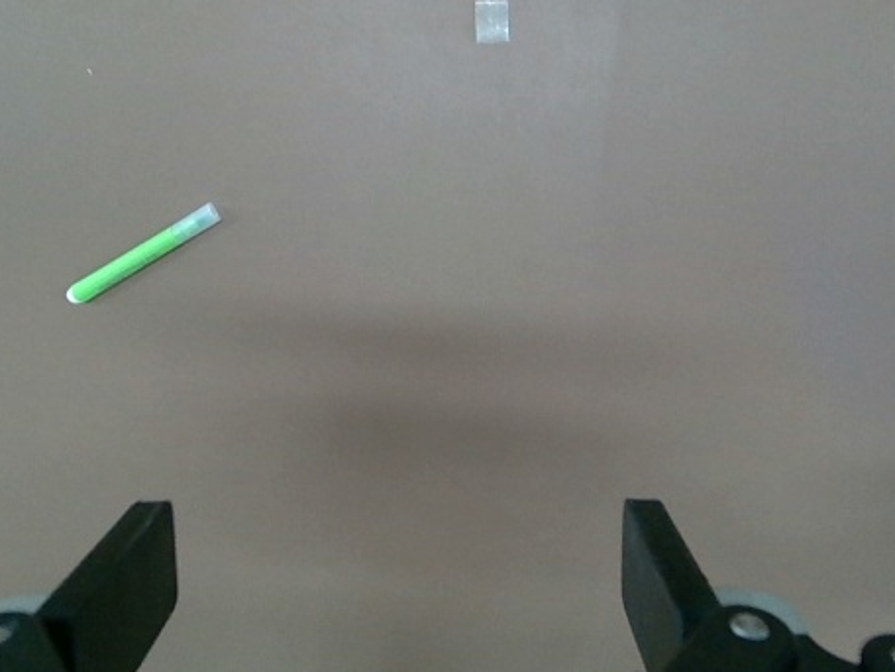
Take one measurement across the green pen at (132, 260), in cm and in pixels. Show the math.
True size ≈ 13.4 cm
Opposite edges: (69, 300), (214, 210)
Size in pixels = √((214 - 69)² + (300 - 210)²) = 171 px
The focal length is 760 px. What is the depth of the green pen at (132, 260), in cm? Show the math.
Depth = focal length · true size / size in pixels = 760 · 13.4 / 171 = 59.6 cm
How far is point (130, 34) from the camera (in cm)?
56.6
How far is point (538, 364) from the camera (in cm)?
57.8
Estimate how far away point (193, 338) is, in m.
0.587
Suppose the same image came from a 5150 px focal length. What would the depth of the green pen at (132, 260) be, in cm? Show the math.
Depth = focal length · true size / size in pixels = 5150 · 13.4 / 171 = 403.6 cm
